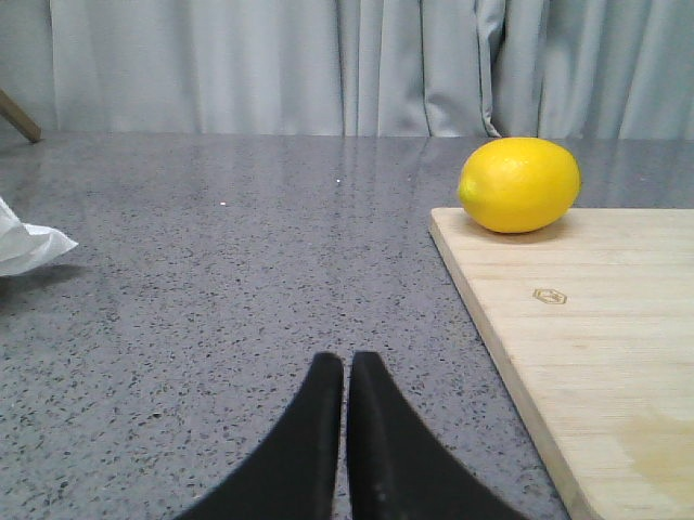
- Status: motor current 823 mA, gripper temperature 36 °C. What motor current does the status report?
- The motor current is 823 mA.
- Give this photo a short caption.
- A bright yellow fruit-like object resting on a wooden board.
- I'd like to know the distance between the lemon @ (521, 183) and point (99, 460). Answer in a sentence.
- Point (99, 460) lies at a distance from the lemon @ (521, 183) of about 26.8 centimeters.
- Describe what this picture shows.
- A yellow, lemon-like object sits on the far corner of a light wooden board on a speckled grey countertop, with a pale curtain behind, a crumpled white item at the left edge and dark gripper fingers at the bottom.
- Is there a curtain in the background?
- Yes, a pale curtain hangs behind the counter.
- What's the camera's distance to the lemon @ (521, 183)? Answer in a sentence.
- From the look of it, the lemon @ (521, 183) is 33.5 centimeters from the camera.
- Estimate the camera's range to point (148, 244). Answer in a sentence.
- The camera sees point (148, 244) at a depth of 38.6 centimeters.
